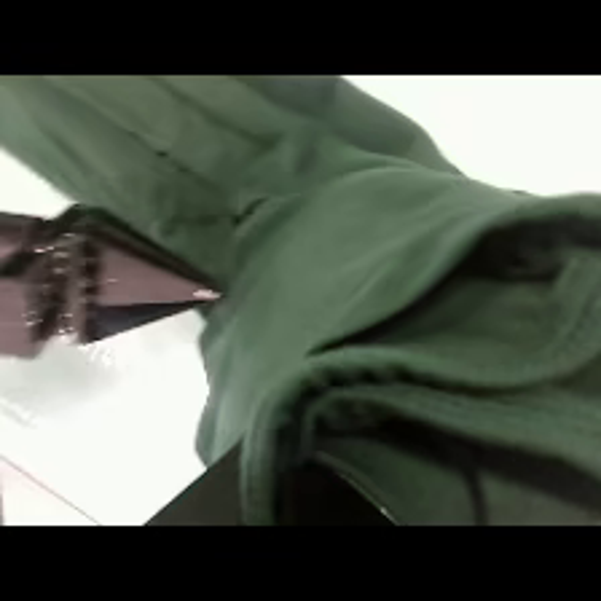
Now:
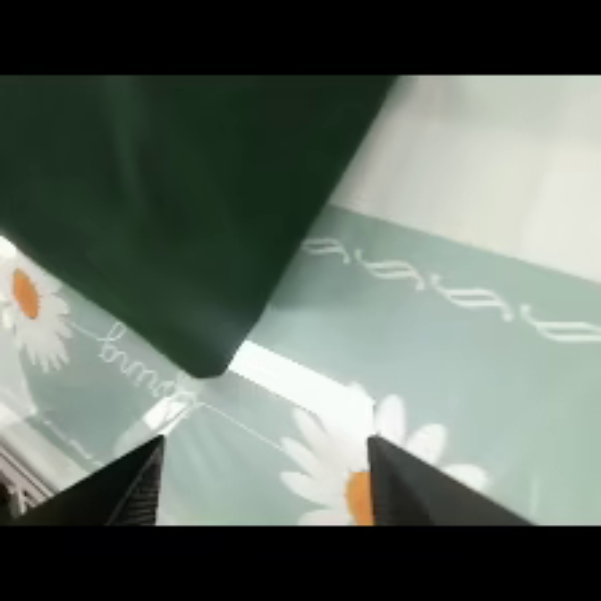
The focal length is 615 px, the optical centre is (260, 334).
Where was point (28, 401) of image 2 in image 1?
out of view
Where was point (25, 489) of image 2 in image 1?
out of view
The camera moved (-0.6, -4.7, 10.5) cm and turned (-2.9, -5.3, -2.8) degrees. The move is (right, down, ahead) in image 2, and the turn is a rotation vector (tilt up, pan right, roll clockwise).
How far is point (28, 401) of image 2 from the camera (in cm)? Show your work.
Same point in image 1: out of view, so can't triangulate
Depth by eye ≈ 56.0 cm
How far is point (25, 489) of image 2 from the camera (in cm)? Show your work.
Same point in image 1: out of view, so can't triangulate
Depth by eye ≈ 61.6 cm
